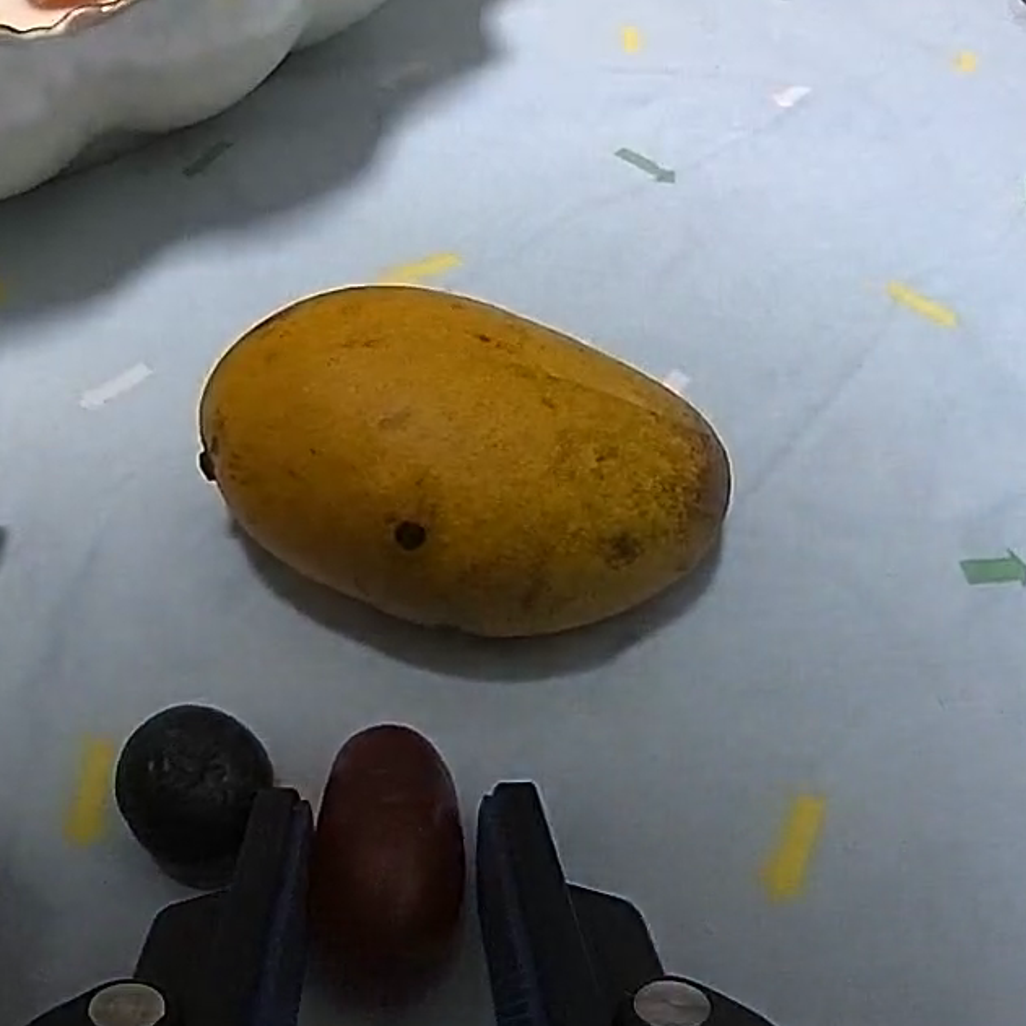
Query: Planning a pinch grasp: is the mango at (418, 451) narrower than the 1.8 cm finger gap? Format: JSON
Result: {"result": false}
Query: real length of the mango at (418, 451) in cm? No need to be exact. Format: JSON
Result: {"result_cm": 7}
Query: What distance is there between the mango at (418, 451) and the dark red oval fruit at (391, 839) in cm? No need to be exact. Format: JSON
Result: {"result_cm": 5}
